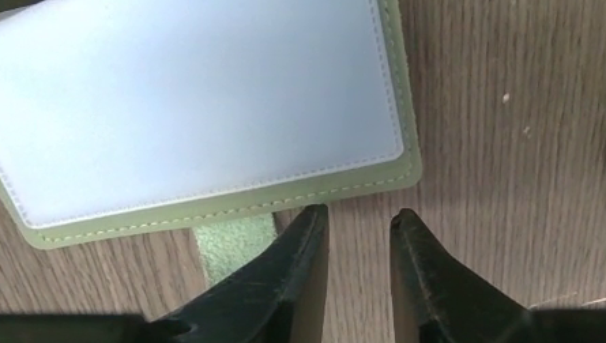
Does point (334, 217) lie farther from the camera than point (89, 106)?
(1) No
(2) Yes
2
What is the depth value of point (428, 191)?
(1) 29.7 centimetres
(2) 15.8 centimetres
2
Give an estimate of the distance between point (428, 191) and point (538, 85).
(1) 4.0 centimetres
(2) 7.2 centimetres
1
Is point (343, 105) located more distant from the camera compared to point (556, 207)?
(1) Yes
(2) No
2
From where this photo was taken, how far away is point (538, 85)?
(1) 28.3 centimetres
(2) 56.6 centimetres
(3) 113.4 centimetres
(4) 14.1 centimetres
4
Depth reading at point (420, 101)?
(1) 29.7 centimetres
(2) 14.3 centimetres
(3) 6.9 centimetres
2
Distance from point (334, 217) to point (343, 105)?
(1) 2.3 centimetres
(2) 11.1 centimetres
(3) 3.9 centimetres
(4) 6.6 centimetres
3
